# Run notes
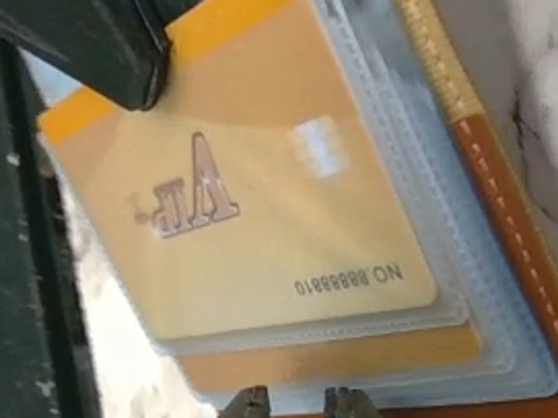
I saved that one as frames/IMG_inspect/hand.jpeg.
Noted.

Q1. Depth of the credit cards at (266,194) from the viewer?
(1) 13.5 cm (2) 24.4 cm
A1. (1)

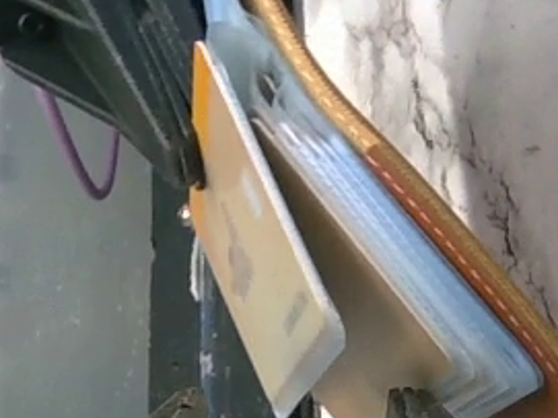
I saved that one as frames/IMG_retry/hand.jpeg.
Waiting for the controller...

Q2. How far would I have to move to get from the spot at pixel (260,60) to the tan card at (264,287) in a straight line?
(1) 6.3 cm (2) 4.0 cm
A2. (2)

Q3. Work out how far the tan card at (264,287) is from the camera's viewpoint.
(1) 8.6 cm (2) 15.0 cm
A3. (2)

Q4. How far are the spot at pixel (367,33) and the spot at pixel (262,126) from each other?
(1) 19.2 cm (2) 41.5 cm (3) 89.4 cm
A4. (1)

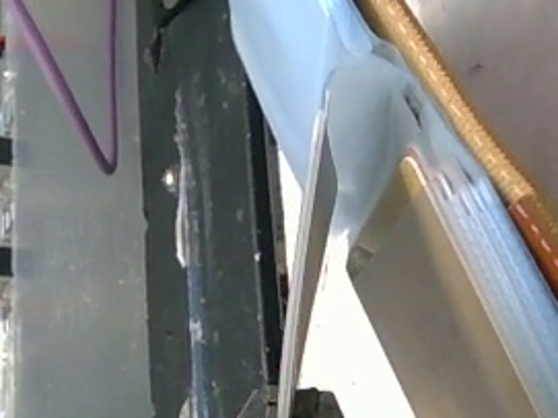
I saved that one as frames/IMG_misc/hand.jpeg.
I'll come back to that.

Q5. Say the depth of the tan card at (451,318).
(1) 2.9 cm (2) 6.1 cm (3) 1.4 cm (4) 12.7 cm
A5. (4)

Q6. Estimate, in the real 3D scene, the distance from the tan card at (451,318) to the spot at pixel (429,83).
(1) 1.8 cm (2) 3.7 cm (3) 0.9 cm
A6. (2)

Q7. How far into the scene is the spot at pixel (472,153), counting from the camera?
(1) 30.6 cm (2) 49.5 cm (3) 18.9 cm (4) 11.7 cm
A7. (4)

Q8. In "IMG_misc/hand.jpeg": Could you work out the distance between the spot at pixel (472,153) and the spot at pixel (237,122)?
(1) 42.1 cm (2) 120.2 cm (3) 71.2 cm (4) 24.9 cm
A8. (4)

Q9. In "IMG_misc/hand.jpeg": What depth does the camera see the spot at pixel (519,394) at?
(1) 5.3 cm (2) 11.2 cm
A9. (2)

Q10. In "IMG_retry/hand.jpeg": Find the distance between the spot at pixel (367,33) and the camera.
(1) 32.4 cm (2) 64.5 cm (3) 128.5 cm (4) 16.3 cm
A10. (1)

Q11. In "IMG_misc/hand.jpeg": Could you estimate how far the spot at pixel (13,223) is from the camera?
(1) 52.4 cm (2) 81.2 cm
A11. (2)

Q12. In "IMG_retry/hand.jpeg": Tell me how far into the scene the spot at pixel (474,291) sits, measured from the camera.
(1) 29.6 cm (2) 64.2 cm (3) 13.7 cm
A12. (3)

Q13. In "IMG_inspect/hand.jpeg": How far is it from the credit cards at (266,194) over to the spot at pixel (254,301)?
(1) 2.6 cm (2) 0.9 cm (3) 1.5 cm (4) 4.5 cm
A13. (1)

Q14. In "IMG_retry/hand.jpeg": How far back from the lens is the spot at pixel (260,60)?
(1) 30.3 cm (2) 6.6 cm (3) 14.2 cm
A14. (3)

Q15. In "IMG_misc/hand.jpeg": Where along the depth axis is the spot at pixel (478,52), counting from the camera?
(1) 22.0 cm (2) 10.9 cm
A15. (1)

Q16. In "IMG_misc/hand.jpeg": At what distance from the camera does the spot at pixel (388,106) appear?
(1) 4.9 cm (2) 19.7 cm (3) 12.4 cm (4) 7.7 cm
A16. (3)

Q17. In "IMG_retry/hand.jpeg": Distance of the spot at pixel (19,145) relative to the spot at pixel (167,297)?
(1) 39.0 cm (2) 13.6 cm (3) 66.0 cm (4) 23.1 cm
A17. (1)

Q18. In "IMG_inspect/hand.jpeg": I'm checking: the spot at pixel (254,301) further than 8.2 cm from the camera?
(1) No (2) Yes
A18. (2)

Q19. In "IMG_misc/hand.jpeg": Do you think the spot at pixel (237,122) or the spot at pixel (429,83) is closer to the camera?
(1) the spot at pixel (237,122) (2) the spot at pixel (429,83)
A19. (2)

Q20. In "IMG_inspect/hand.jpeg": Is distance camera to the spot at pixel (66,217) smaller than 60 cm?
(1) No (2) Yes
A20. (2)

